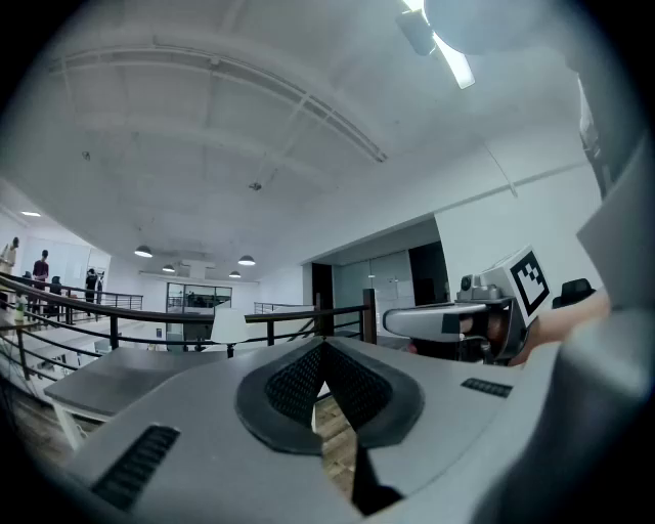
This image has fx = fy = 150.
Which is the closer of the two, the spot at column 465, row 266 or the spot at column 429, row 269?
the spot at column 465, row 266
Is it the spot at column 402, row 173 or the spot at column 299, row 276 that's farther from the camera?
the spot at column 299, row 276
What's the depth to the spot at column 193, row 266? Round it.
533 cm
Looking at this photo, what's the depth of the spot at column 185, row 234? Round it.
444 cm
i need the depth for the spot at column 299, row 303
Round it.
465 cm
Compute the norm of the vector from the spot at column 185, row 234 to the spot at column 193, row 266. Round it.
154 cm
